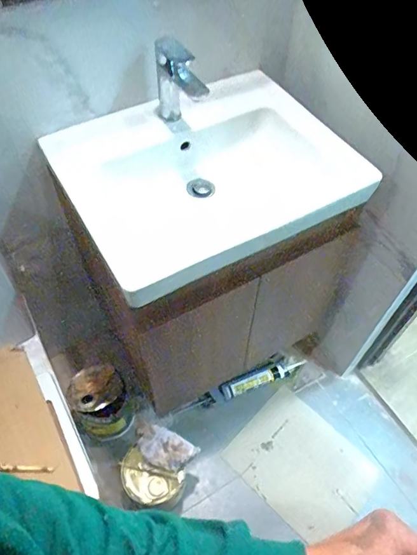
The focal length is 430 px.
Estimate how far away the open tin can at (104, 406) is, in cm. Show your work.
Edges: (85, 368), (115, 438)
Physical size ≈ 22.7 cm
Size in pixels = sqrt((115 - 85)^2 + (438 - 368)^2) = 76 px
Distance from the camera = focal length * physical size / size in pixels = 430 * 22.7 / 76 = 128.4 cm
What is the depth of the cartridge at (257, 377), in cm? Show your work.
Edges: (221, 392), (304, 359)
Physical size ≈ 30.1 cm
Size in pixels = sqrt((304 - 221)^2 + (392 - 359)^2) = 89 px
Distance from the camera = focal length * physical size / size in pixels = 430 * 30.1 / 89 = 145.4 cm
